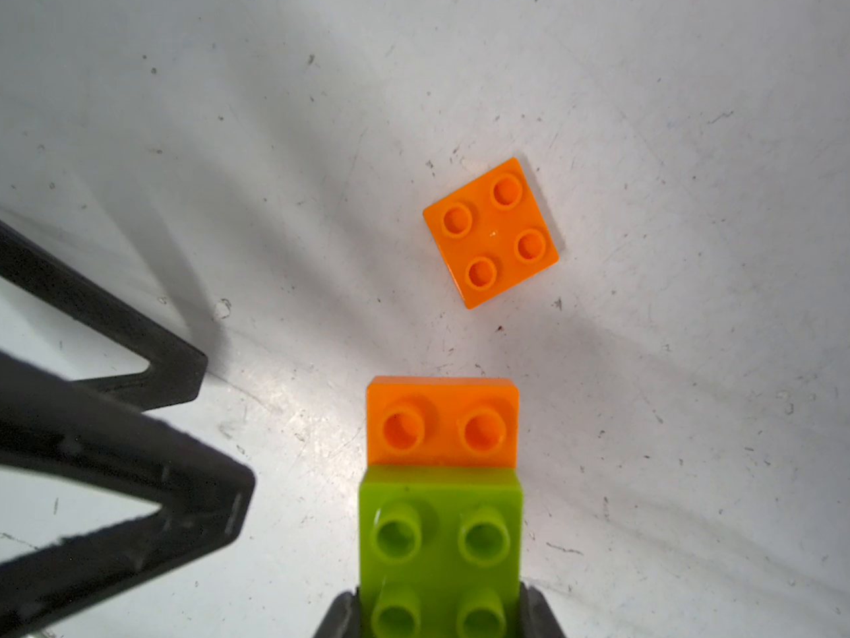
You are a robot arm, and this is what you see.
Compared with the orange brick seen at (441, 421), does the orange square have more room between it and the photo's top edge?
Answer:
no
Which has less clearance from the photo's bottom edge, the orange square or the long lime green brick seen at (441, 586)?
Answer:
the long lime green brick
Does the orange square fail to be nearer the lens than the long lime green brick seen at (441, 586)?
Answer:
yes
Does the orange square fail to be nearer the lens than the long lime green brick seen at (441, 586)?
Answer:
yes
